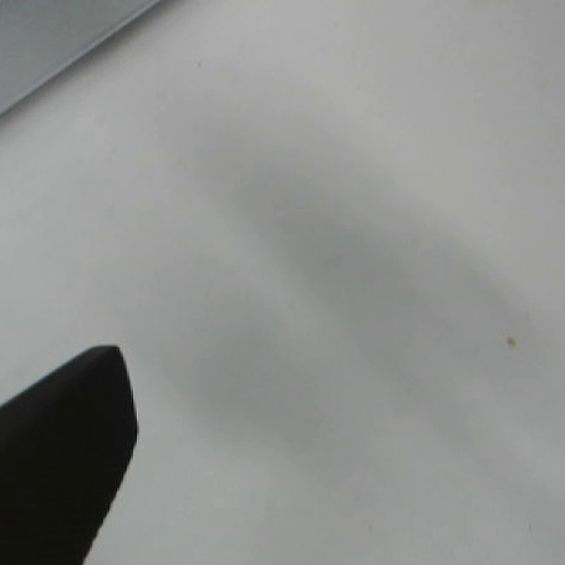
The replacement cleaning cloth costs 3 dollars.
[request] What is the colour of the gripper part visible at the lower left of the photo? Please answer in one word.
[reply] Black
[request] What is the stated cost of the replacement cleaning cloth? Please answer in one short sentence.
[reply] The replacement cleaning cloth costs 3 dollars.
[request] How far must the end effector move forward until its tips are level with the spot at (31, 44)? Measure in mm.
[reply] About 210 millimeters.
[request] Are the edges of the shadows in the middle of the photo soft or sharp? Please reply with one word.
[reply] Soft
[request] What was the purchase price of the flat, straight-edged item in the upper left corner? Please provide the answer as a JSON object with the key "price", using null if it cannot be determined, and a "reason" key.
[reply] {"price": null, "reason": "The purchase price cannot be determined from the photo."}
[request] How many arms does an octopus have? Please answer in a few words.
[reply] It has eight arms.
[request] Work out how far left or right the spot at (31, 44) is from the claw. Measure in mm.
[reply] 156 millimeters to the left.
